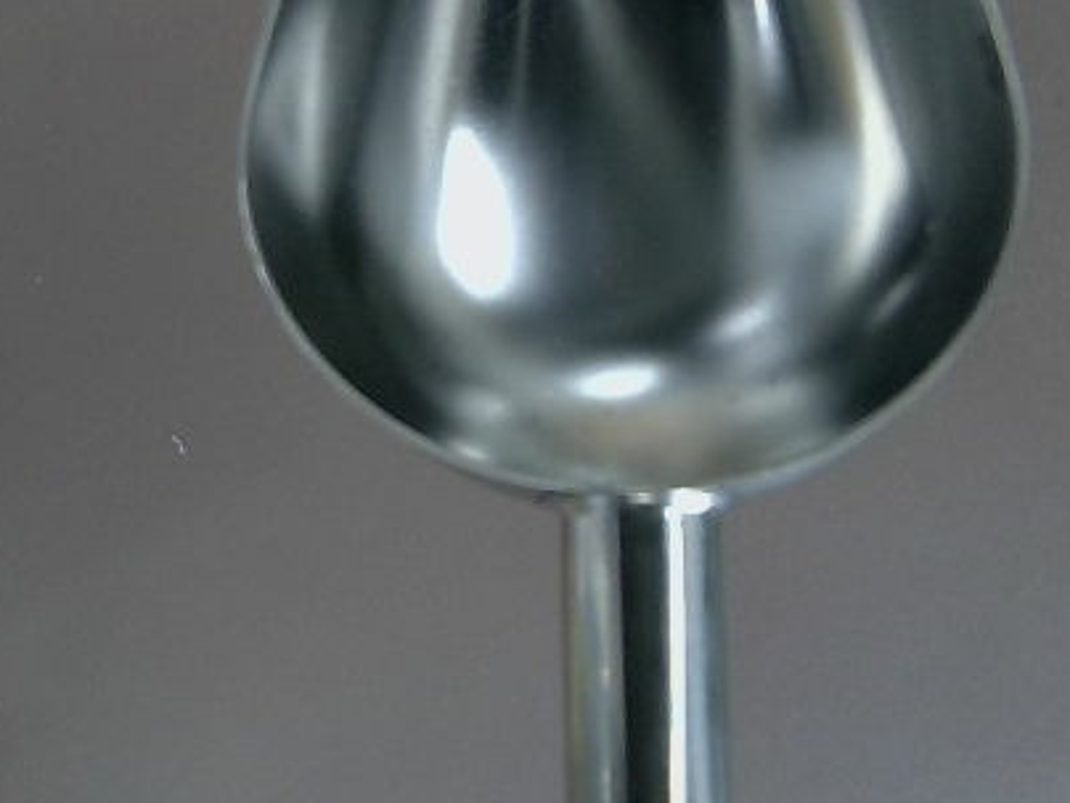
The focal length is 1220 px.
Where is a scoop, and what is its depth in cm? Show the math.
Pixel: (634, 115)
Endpoints: (263, 272), (991, 272)
Span in pixels = 991 − 263 = 728 px
Physical span ≈ 8.4 cm
Distance = focal length × physical span / span in pixels = 1220 × 8.4 / 728 = 14.1 cm
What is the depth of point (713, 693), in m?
0.110
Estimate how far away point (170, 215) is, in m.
0.338
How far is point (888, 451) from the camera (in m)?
0.339
